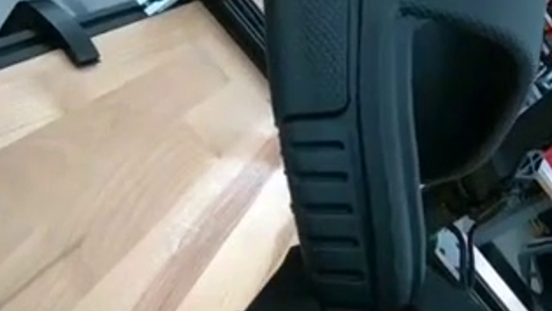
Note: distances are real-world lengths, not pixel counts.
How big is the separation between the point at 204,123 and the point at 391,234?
0.419m

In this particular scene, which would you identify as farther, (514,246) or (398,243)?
(514,246)

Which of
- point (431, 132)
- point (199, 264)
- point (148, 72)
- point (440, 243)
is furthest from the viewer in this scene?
point (440, 243)

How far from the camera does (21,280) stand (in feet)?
0.948

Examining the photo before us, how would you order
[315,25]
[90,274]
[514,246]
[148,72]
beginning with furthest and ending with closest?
[514,246] → [148,72] → [90,274] → [315,25]

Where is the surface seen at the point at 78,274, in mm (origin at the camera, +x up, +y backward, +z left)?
(-66, -315, 109)

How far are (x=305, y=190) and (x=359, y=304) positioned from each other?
0.76 inches

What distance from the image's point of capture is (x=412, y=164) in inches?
3.24

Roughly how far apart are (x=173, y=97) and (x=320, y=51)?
413 mm

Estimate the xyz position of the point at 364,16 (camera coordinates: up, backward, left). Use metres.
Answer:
(0.019, -0.078, -0.012)

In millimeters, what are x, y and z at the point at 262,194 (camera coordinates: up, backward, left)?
(-34, -498, 11)

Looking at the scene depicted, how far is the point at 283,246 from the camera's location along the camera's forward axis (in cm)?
47.9

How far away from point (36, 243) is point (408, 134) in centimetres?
27.5

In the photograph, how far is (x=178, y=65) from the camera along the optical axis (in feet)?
1.681

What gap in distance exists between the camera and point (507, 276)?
8.604ft

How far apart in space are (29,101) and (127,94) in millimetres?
89

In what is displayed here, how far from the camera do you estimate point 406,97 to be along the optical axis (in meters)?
0.081

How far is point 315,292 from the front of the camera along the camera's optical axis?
83 mm

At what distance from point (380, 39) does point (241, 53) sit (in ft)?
1.811

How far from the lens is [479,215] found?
25.20 inches

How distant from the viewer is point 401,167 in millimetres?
81

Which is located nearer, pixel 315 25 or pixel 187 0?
pixel 315 25

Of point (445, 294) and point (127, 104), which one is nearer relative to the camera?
point (445, 294)
